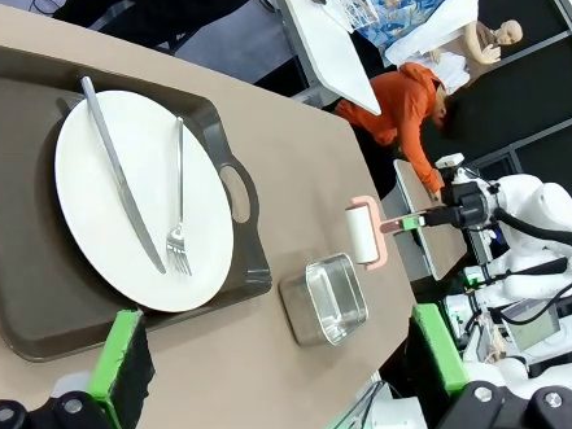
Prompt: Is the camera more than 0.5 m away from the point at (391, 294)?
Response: Yes.

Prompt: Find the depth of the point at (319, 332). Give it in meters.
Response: It's about 0.645 m away.

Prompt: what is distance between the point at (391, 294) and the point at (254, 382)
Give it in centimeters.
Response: Around 59.8 cm.

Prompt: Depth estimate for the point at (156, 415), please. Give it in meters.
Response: Somewhere near 0.418 m.

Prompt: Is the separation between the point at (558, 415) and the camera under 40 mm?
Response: No.

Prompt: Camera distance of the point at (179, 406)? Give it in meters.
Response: The camera is 0.446 m from the point at (179, 406).

